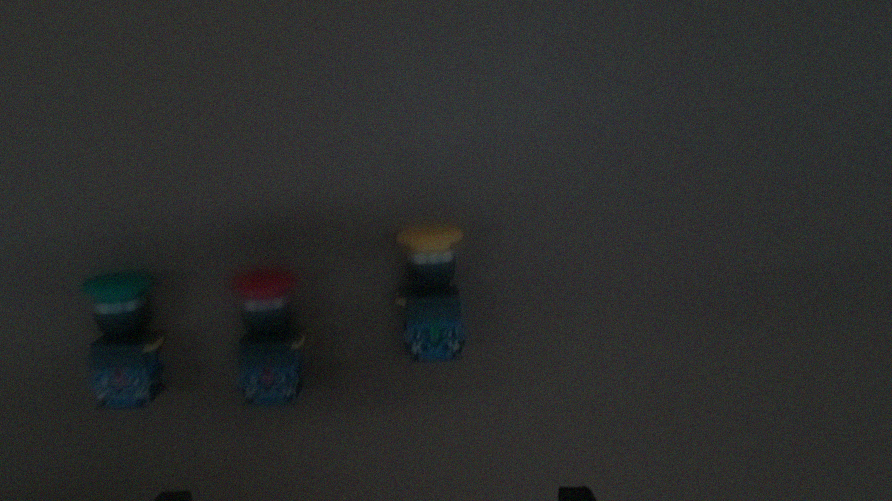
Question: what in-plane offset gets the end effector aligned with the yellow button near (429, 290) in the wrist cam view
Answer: 2.1 centimeters to the right and 2.5 centimeters up

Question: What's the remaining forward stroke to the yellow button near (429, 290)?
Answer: About 21.7 centimeters

